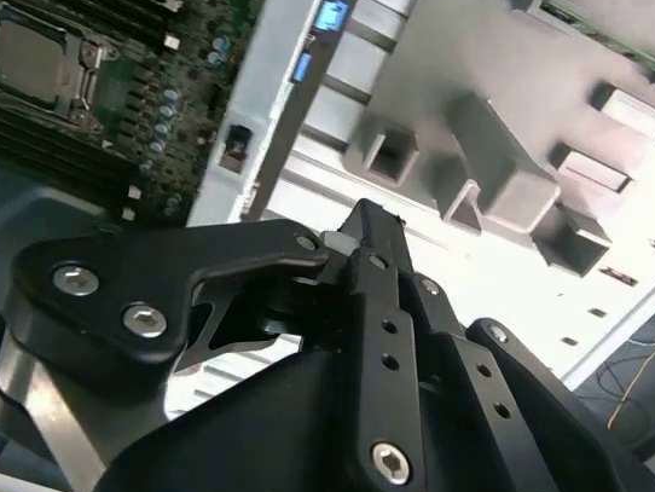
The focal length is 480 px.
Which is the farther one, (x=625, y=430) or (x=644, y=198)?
(x=625, y=430)

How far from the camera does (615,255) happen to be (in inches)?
15.64

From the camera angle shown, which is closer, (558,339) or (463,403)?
(463,403)

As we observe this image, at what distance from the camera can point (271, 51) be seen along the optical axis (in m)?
0.17

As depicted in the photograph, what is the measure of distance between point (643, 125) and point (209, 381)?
0.44m

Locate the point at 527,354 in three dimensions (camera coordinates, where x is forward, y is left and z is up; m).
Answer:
(0.115, -0.049, -0.026)

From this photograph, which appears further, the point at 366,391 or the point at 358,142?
the point at 358,142

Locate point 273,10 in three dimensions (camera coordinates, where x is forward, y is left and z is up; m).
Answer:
(0.165, 0.018, 0.081)

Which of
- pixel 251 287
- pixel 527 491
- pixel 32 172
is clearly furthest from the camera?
pixel 32 172

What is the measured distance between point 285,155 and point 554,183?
0.637 ft

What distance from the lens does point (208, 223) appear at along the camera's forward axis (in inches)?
8.25

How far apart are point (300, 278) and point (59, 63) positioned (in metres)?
0.30

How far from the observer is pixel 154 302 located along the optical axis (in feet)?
0.26

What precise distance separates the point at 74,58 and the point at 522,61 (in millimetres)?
298

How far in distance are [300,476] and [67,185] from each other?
1.229ft

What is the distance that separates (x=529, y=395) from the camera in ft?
0.34

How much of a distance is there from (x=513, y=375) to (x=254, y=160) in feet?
0.43

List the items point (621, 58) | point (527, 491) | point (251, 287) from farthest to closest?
point (621, 58), point (251, 287), point (527, 491)

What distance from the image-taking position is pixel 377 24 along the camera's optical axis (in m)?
0.32

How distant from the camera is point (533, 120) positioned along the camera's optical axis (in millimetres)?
337

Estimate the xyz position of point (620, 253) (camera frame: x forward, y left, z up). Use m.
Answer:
(0.396, -0.248, -0.006)

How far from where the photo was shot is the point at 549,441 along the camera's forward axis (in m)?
0.10

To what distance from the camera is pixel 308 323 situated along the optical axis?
0.375 feet
